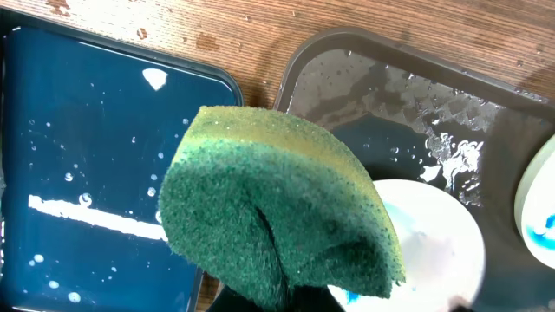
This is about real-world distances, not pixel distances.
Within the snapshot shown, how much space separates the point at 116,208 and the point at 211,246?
21.5cm

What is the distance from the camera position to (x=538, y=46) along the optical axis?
0.23 metres

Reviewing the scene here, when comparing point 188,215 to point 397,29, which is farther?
point 397,29

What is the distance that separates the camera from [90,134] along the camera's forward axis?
0.22m

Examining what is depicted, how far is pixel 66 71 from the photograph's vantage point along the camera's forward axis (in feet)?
0.68

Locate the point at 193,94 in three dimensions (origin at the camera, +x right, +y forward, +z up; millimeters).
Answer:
(-66, 217, 48)

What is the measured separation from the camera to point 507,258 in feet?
0.93

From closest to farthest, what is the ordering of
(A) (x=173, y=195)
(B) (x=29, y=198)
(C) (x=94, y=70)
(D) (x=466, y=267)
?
(A) (x=173, y=195)
(C) (x=94, y=70)
(B) (x=29, y=198)
(D) (x=466, y=267)

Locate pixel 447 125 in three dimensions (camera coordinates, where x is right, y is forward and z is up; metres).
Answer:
(0.145, 0.240, 0.027)

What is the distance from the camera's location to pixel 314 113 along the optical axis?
0.755 ft

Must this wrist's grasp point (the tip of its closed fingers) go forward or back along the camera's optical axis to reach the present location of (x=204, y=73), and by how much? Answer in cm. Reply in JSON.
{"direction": "forward", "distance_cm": 11.7}

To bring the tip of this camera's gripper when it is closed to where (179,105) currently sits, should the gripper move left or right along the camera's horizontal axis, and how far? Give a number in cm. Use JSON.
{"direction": "left", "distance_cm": 7.6}

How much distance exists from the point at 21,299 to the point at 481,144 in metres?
0.44

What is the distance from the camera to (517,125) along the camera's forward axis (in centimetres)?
24.4

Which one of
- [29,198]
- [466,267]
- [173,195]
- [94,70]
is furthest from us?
[466,267]

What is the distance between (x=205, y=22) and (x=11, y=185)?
20.6 centimetres

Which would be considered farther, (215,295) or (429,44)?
(215,295)

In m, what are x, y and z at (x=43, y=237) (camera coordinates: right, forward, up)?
(-0.205, 0.242, -0.070)

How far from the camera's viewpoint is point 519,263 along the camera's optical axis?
286 millimetres

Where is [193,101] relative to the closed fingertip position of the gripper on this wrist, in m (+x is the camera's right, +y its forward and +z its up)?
(-0.065, 0.123, 0.077)

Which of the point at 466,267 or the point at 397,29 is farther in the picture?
the point at 466,267

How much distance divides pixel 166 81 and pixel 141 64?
0.069 feet

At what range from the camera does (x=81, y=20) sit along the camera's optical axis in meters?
0.20

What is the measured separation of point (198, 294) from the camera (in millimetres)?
265

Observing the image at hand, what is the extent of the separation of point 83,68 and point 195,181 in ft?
0.68

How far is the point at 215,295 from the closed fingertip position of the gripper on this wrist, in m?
0.21

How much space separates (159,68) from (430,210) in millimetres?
253
